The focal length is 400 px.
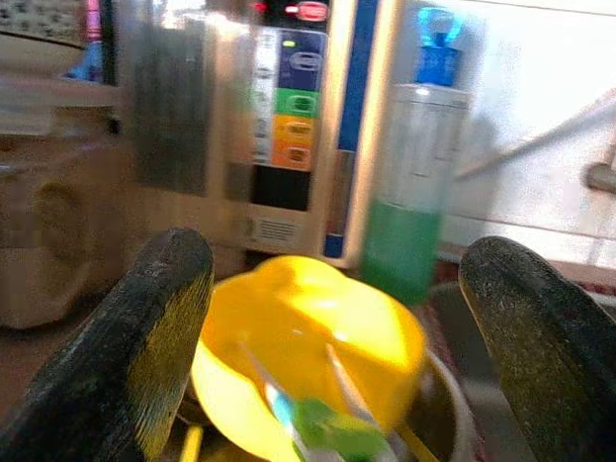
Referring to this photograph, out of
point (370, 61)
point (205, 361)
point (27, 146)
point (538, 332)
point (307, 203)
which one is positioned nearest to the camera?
point (538, 332)

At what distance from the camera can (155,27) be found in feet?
0.75

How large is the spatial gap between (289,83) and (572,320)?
10.42 inches

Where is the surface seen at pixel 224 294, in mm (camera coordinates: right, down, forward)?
(-44, 33, 209)

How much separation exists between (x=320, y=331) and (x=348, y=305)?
2.4cm

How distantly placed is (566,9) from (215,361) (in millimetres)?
496

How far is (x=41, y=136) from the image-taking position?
0.680 ft

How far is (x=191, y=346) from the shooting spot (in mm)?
87

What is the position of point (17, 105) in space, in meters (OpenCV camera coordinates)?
(-0.145, -0.063, 0.200)

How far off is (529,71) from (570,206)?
16.6cm

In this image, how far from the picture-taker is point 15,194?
203mm

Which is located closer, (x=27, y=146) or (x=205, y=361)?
(x=205, y=361)

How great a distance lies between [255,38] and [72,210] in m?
0.17

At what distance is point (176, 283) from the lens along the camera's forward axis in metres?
0.08

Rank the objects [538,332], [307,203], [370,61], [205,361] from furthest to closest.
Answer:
[307,203] > [370,61] > [205,361] > [538,332]

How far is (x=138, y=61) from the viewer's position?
0.24 metres

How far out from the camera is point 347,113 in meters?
0.29

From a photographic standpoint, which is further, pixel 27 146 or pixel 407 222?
pixel 407 222

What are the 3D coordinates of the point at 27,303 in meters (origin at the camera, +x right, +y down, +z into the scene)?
(-0.158, 0.040, 0.224)

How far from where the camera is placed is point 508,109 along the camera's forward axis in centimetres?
44.6

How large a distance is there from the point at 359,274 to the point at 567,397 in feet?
0.90

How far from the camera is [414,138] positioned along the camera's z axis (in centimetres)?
28.7
